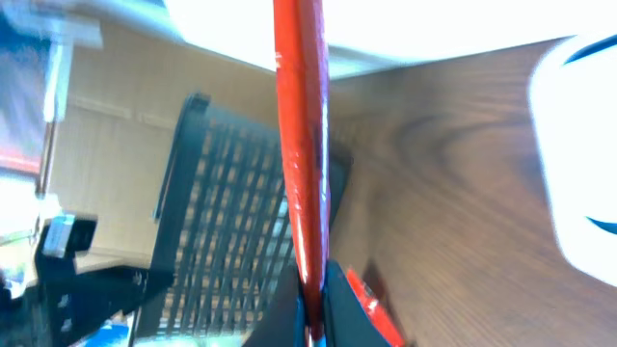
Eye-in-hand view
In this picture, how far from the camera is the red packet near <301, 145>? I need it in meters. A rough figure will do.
roughly 0.07 meters
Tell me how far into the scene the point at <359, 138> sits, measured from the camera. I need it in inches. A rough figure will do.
roughly 21 inches
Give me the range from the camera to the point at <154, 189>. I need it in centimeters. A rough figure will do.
roughly 82 centimeters
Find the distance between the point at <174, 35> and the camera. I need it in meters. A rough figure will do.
roughly 0.76 meters
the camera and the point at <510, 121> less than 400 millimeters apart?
yes
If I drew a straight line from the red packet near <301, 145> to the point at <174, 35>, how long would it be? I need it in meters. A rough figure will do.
roughly 0.83 meters
